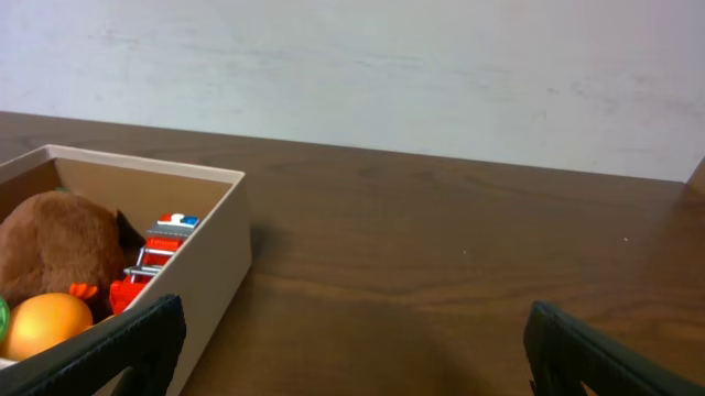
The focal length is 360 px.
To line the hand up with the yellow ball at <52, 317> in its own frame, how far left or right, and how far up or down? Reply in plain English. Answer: Shift 7.2 inches to the left and 3.4 inches down.
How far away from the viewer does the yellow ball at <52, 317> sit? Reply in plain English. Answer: Approximately 8.5 inches.
